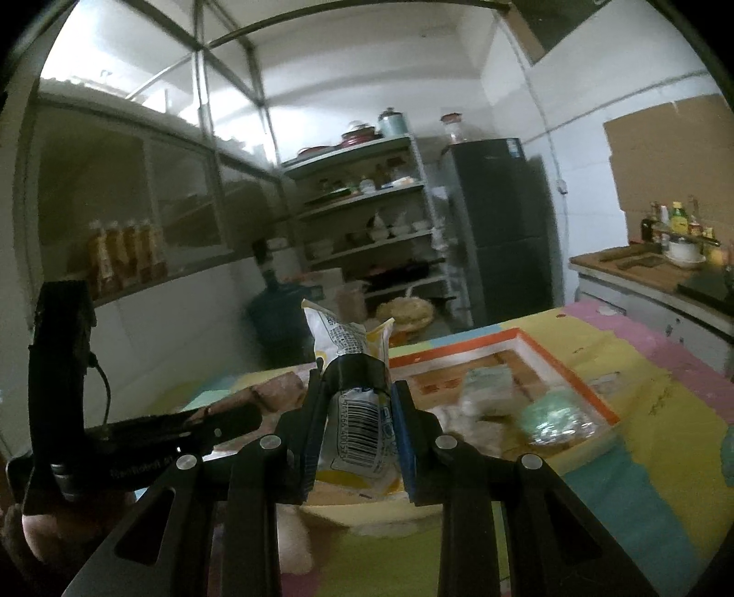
**Question:** Which one is closer up, the point at 493,371 or the point at 236,310?
**Answer:** point at 493,371

**Question:** Which one is closer up, the point at 311,180 or the point at 401,322?
**Answer:** point at 401,322

**Question:** Now find how far the point at 302,124 is from the point at 493,371. Give it in m. Digits only.
**Answer:** 2.56

**Question:** Checking: how far is the point at 311,180 from the point at 439,115? Give it in m. Digits only.
**Answer:** 1.26

**Question:** Taking depth into account, what's the distance between the point at 398,149 and the point at 401,322? Give it in m. Digits only.
**Answer:** 1.50

